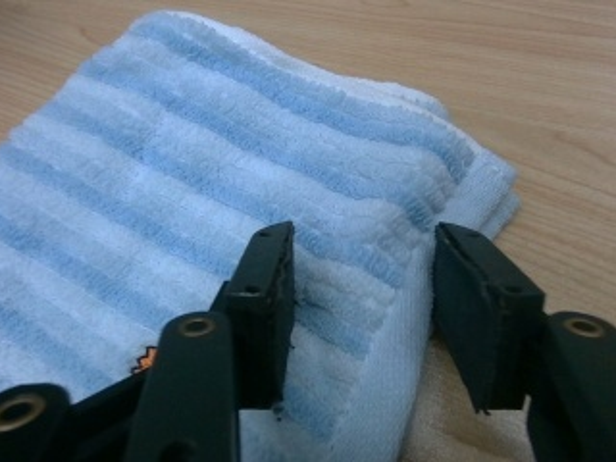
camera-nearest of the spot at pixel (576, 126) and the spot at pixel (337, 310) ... the spot at pixel (337, 310)
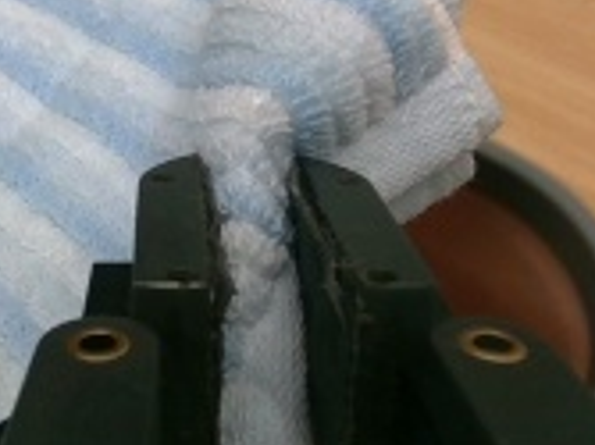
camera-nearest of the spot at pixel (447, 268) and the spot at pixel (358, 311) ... the spot at pixel (358, 311)
